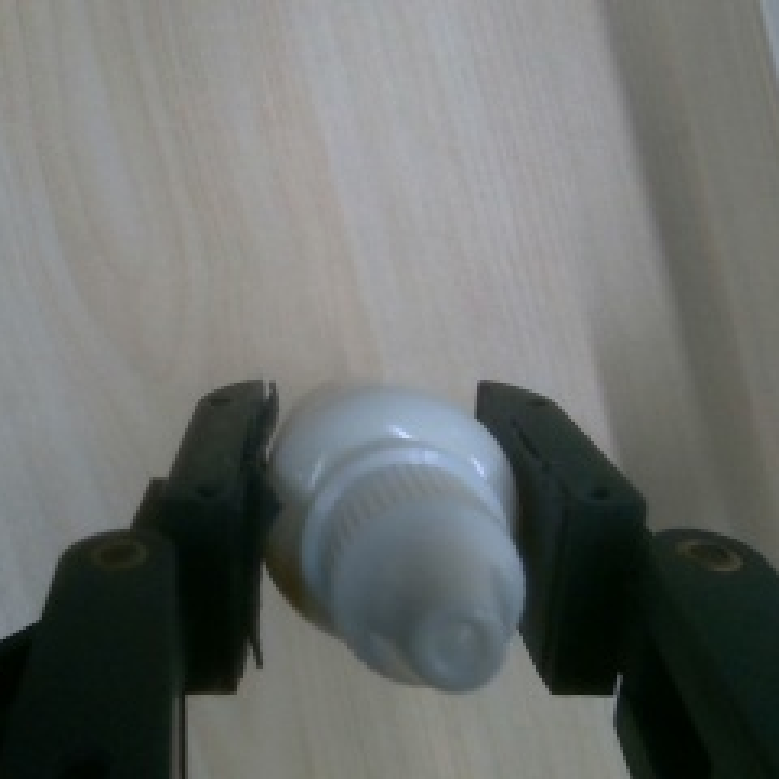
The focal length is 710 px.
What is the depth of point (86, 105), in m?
0.152
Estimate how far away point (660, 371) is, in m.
0.159
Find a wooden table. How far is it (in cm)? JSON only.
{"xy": [108, 212], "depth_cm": 15.3}
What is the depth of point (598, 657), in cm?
7.6
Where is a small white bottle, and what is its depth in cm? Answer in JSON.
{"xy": [397, 530], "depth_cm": 7.0}
